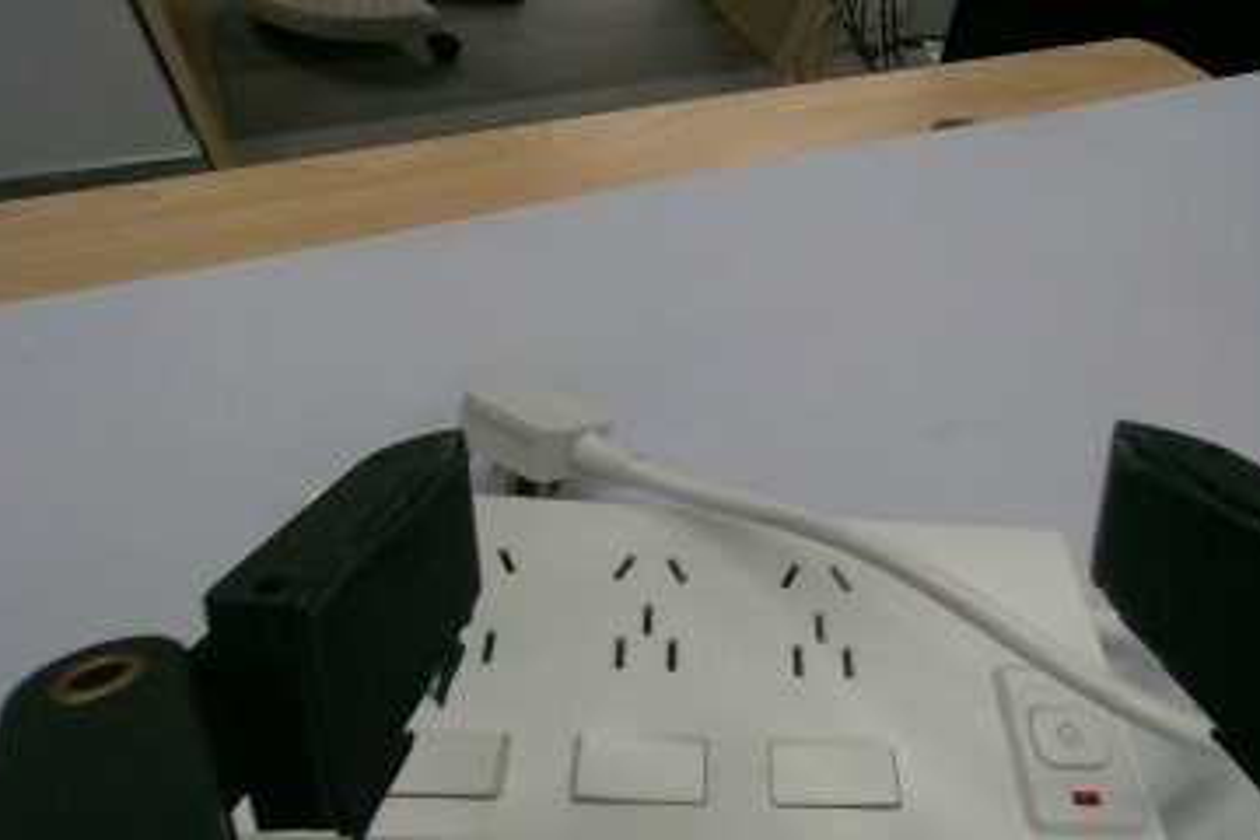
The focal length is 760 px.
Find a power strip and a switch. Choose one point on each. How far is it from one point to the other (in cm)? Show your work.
Power strip: pixel (719, 691), depth ~ 18.2 cm
Switch: pixel (827, 775), depth ~ 17.1 cm
Offset in the image plane ~ 2.9 cm
Depth offset = 18.2 - 17.1 = 1.1 cm
Distance = sqrt(offset in the image plane**2 + depth offset**2) = sqrt(2.9**2 + 1.1**2) = 3.1 cm
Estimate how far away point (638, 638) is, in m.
0.188
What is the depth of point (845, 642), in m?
0.193
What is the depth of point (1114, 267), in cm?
35.2
